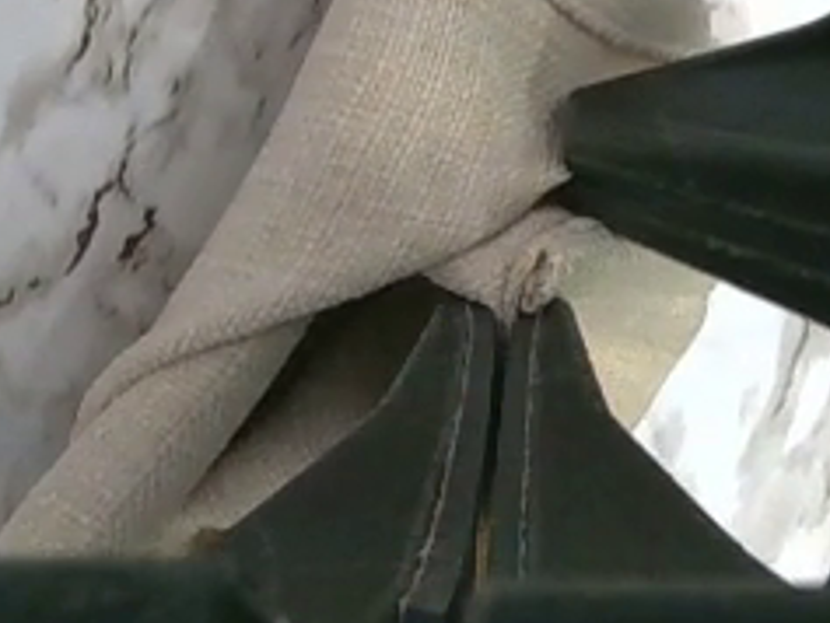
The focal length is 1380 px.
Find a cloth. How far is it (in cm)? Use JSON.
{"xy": [407, 162], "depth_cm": 14.0}
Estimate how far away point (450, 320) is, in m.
0.134
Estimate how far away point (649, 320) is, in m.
0.167
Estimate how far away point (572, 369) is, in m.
0.118
